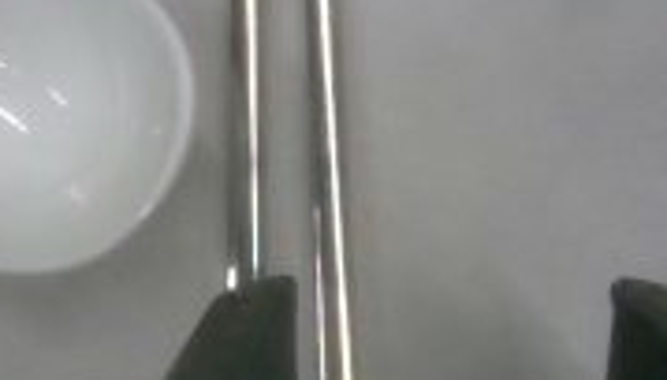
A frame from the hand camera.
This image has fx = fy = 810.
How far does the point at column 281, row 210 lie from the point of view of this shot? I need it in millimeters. Approximately 129 mm
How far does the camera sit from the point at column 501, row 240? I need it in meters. Approximately 0.127 m
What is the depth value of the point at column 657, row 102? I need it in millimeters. Approximately 130 mm
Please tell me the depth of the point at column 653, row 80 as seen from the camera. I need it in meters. Approximately 0.130 m
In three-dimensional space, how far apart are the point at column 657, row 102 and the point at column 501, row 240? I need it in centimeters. Approximately 3.4 cm
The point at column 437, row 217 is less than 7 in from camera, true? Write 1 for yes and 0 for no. 1
